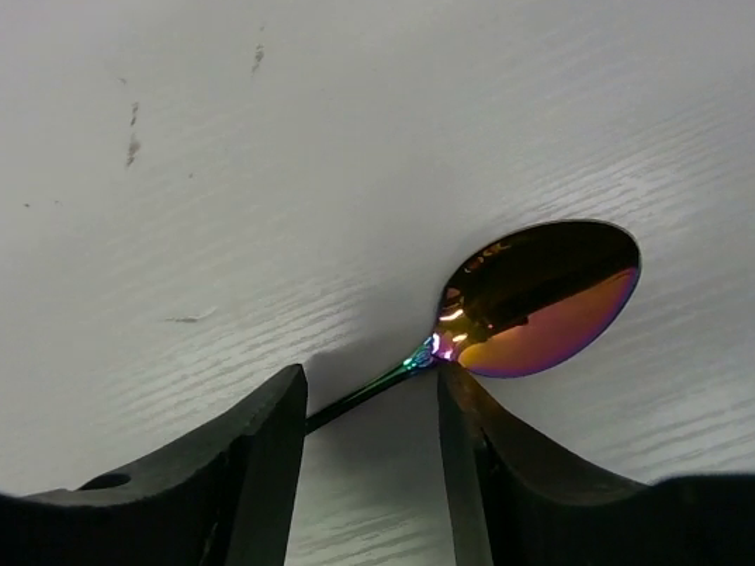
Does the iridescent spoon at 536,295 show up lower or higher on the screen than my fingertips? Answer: Higher.
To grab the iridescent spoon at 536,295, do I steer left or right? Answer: Right.
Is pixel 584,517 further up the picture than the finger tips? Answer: No.
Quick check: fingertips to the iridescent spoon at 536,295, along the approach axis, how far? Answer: 0.5 in.
